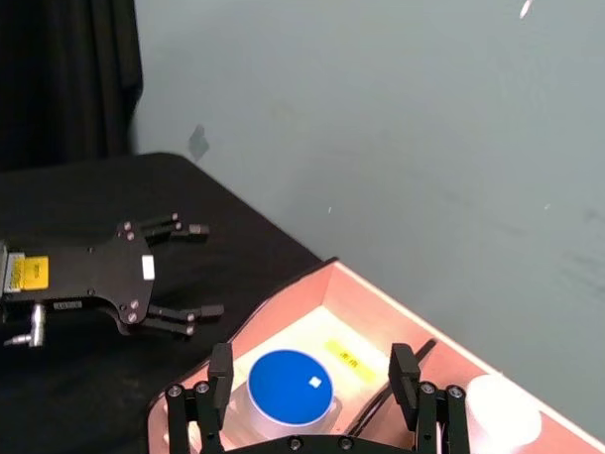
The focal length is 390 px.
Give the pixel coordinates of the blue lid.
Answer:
(289, 384)

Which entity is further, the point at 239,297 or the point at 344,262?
the point at 344,262

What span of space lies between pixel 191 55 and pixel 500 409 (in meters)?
0.708

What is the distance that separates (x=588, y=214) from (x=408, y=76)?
0.732 feet

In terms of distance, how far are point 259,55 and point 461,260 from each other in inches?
15.95

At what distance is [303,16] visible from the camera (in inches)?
19.92

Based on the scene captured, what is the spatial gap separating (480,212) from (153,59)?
0.700 meters

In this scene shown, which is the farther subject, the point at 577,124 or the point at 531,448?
the point at 577,124

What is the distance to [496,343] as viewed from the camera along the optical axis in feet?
1.452

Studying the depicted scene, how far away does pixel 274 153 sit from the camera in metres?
0.616

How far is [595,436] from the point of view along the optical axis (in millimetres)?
396

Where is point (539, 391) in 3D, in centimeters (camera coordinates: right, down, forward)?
(25.7, 17.8, 42.4)

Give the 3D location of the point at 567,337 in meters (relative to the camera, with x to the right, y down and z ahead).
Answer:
(0.264, 0.110, 0.389)

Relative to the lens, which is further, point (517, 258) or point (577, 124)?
point (517, 258)

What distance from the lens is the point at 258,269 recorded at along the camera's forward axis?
54.9cm

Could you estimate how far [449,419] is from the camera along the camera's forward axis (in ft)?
0.438

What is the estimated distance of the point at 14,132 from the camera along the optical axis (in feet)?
2.642

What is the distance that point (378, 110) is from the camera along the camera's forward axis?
0.469 m

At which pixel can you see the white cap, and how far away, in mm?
(500, 419), 185 mm
